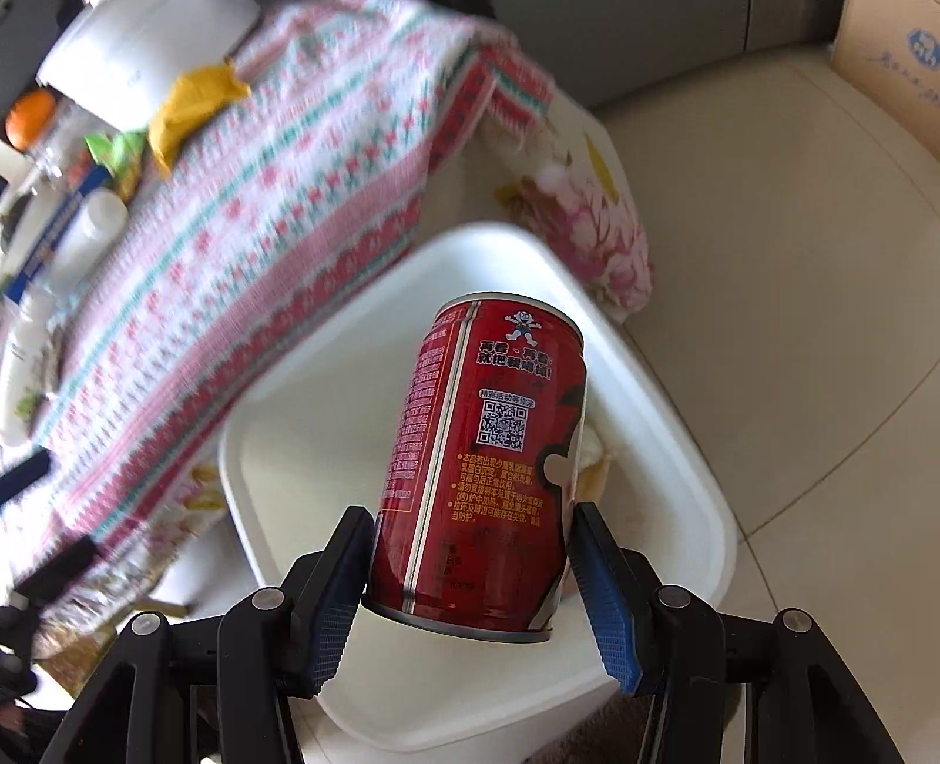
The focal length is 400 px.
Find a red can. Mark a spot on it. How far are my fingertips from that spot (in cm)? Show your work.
Where the fingertips would meet: at (472, 495), depth ≈ 12.9 cm
Red can: at (488, 471), depth ≈ 8.9 cm
Forward = object depth - fingertip depth = 8.9 - 12.9 = -4.0 cm
Right of the fingertips ≈ 0.3 cm
Down from the fingertips ≈ -1.7 cm
Total distance = sqrt(forward^2 + right^2 + down^2) = sqrt((-4.0)^2 + 0.3^2 + (-1.7)^2) = 4.4 cm
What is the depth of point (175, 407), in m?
0.20
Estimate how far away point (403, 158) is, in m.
0.16
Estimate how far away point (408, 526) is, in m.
0.09
